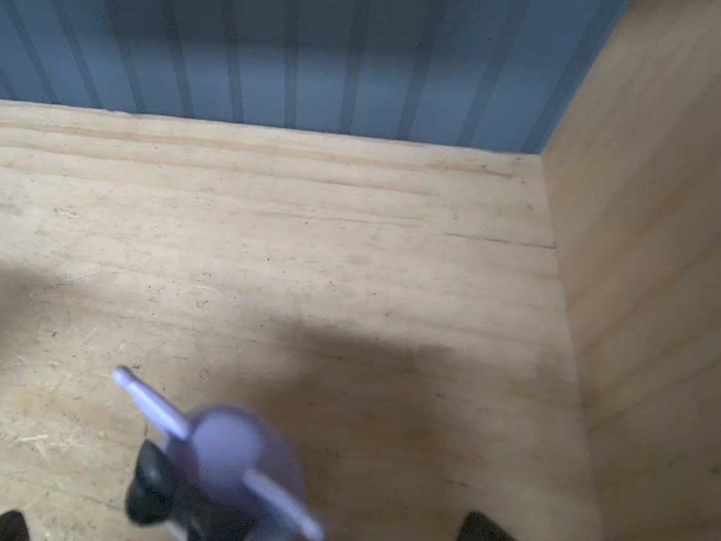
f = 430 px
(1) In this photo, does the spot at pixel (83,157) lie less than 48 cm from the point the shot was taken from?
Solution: Yes.
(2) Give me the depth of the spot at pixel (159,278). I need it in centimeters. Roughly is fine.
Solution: Approx. 17 cm.
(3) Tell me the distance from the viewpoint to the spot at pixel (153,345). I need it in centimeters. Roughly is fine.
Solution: Approx. 15 cm.
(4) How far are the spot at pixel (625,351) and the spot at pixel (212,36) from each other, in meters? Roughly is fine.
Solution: Approx. 0.39 m.
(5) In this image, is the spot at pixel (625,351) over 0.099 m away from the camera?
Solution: Yes.
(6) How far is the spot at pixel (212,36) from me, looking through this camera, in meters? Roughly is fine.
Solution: Approx. 0.38 m.
